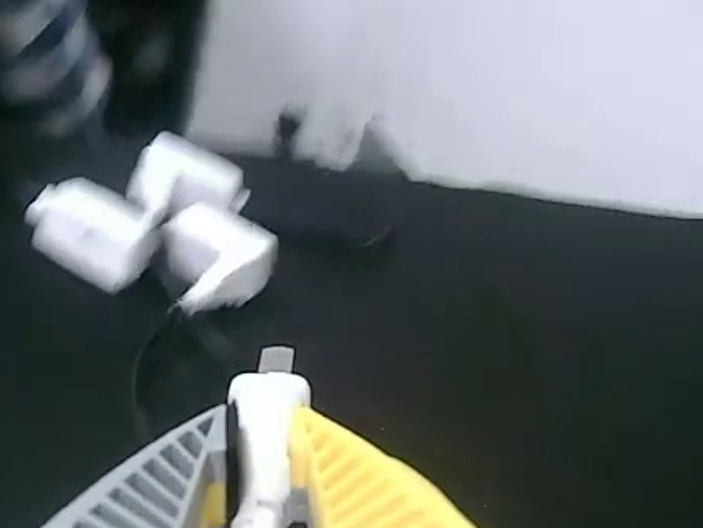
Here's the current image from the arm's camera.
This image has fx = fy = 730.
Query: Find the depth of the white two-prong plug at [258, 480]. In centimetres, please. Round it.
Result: 13 centimetres.
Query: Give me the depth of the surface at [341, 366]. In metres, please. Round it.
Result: 0.34 metres.
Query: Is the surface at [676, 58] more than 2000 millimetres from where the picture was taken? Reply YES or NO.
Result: NO.
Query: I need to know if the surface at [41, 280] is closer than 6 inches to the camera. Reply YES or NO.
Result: NO.
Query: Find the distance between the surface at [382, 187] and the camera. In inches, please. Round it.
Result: 20 inches.
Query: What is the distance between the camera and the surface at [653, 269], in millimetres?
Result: 538 millimetres.
